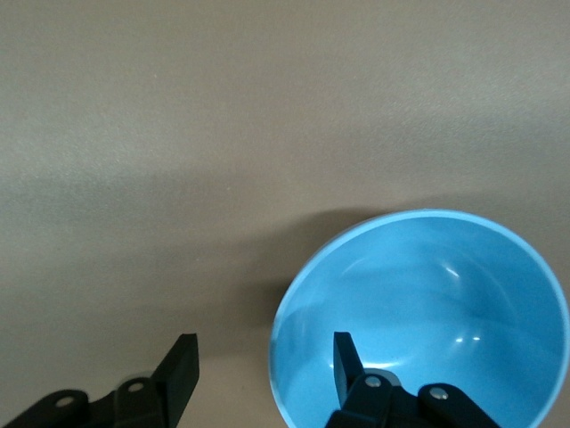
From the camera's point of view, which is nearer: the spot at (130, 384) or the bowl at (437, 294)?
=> spot at (130, 384)
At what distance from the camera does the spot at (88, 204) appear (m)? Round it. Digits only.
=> 0.19
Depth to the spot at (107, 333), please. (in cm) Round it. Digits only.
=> 21
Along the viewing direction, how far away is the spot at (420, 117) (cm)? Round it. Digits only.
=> 19
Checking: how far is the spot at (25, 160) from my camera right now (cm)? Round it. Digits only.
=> 19
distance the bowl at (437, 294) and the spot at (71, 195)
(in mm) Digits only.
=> 212
